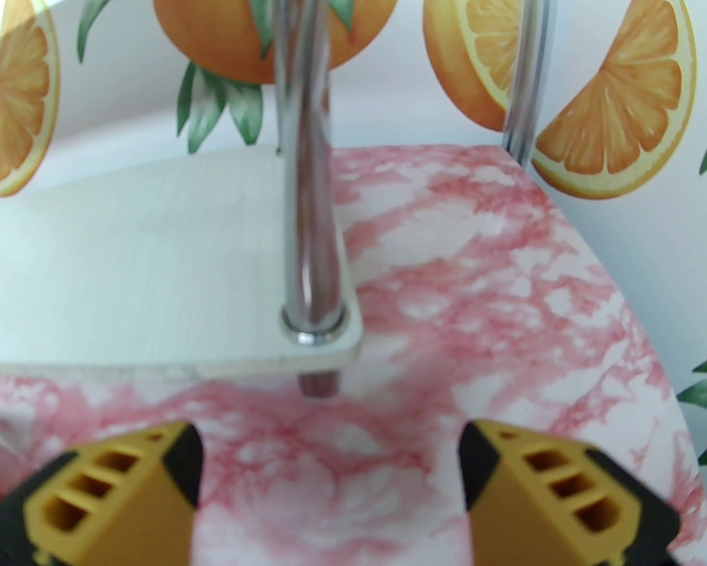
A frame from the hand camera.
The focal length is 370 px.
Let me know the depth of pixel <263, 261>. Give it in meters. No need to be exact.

Around 0.19 m.

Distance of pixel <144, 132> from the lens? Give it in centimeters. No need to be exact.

Maybe 39 cm.

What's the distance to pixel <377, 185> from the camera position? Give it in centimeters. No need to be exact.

35 cm.

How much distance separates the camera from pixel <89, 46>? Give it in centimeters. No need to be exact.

I'd say 29 cm.

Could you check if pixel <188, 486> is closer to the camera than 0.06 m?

No

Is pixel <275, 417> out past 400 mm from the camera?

No

